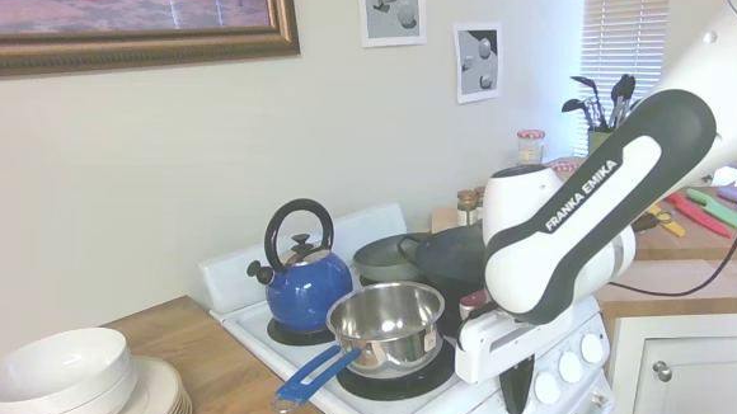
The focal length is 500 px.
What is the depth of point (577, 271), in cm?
44.5
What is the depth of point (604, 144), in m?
0.398
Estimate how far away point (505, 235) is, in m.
0.479
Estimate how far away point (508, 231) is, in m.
0.476
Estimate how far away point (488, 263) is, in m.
0.493
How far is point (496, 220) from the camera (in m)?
0.580
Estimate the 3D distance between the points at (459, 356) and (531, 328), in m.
0.110
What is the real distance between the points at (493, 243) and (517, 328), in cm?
18.8
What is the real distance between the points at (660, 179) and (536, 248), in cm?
11.7
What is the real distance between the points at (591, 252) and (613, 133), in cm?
9.9
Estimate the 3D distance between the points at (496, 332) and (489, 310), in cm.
2.7
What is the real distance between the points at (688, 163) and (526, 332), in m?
0.333
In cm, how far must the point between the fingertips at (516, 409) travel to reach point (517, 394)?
3.9
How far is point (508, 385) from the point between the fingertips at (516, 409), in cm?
5.4
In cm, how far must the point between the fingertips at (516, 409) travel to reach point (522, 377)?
5.8
